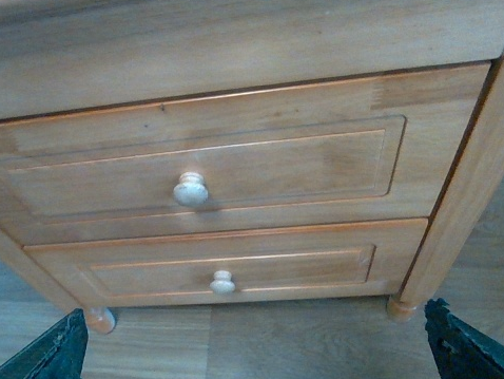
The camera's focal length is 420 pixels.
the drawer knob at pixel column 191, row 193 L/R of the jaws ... left
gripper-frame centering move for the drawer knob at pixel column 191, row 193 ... 2.5 centimeters left, 5.9 centimeters down
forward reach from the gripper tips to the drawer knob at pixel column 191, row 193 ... 19.2 centimeters
